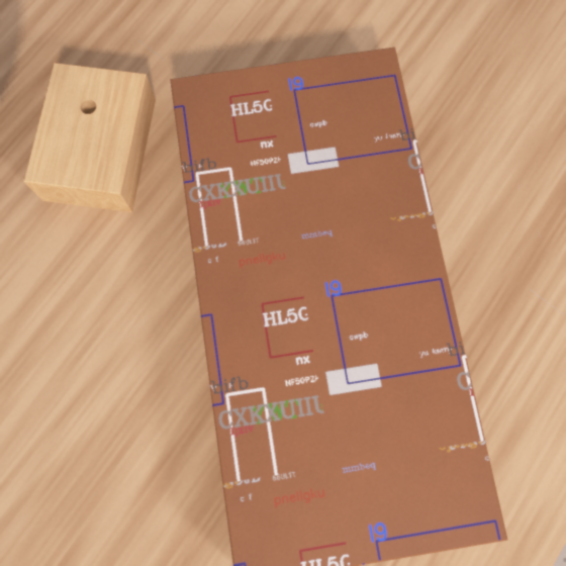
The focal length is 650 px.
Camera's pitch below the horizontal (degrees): 76
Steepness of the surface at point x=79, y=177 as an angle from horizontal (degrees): 0
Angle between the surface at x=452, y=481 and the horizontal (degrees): 0
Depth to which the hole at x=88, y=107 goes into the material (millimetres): 11
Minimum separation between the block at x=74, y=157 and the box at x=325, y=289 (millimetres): 17
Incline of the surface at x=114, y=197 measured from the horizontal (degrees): 89
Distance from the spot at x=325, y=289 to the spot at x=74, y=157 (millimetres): 152
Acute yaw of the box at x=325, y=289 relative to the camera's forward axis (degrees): 8
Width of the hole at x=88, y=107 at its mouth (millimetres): 9
